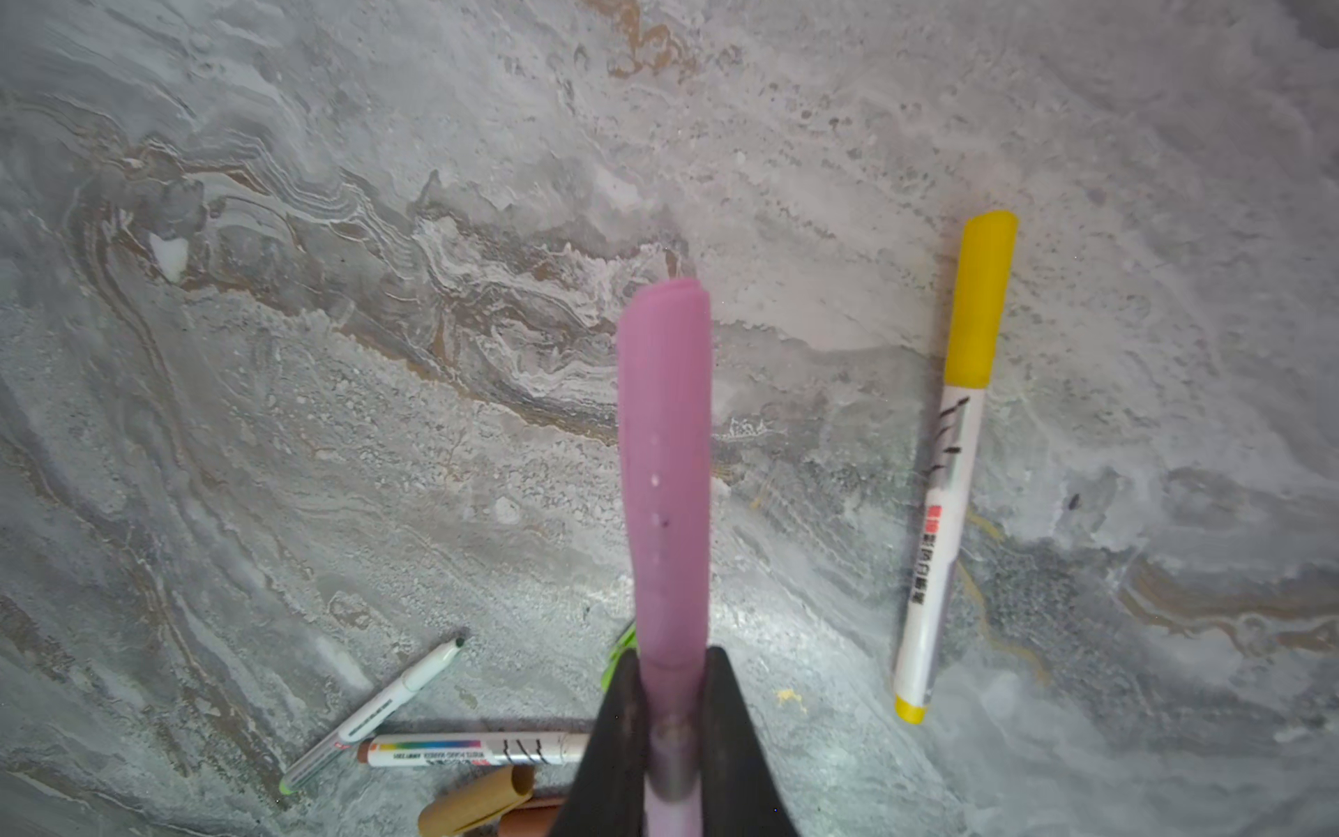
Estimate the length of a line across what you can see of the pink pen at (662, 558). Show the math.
True size ≈ 1.2 cm
Edges: (632, 559), (709, 557)
Apparent size = √((709 − 632)² + (559 − 557)²) = 77 px
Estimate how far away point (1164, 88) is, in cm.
11.7
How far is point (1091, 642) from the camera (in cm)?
14.0
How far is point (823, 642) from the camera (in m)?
0.159
